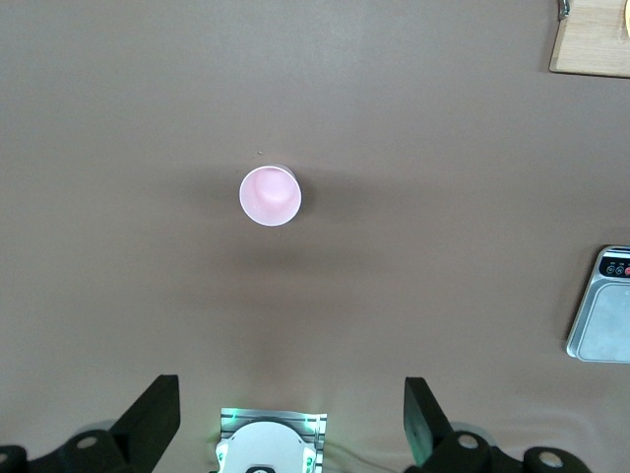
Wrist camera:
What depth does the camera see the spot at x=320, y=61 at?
About 495mm.
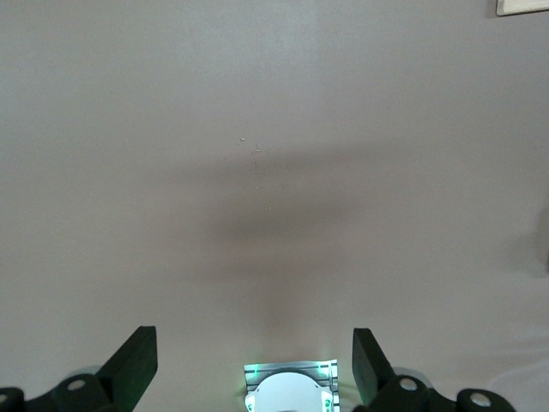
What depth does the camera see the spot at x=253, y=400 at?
About 688mm.
